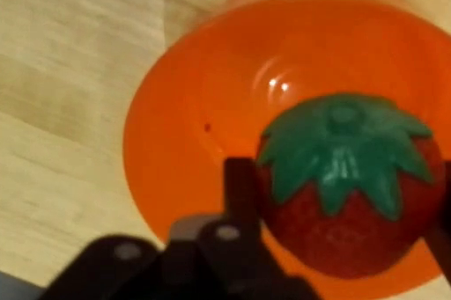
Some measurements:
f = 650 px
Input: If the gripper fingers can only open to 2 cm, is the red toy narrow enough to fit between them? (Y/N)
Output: N
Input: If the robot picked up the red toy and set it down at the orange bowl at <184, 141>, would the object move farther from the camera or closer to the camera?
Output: Farther
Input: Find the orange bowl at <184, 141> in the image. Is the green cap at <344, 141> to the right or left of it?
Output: Right
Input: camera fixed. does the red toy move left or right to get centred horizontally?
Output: Left
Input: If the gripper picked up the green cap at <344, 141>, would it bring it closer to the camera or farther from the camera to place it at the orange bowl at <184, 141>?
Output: Farther
